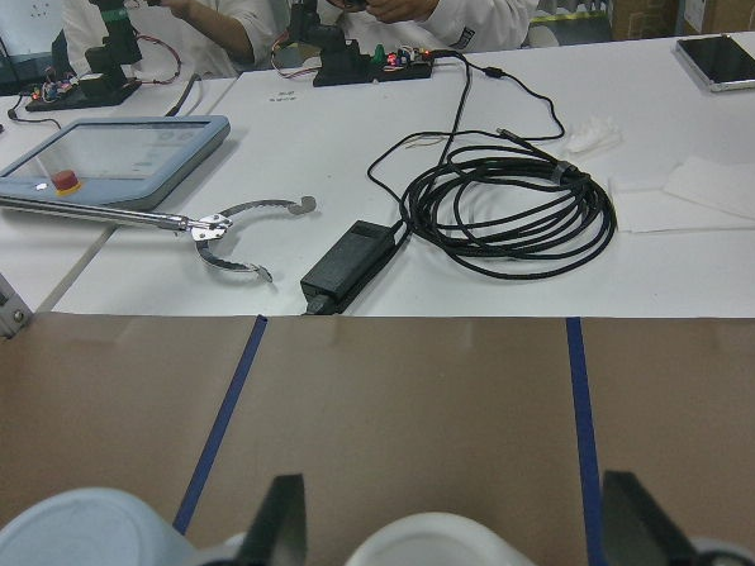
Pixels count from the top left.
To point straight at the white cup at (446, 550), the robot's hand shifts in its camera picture down.
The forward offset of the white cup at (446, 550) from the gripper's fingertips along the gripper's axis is 23 mm.
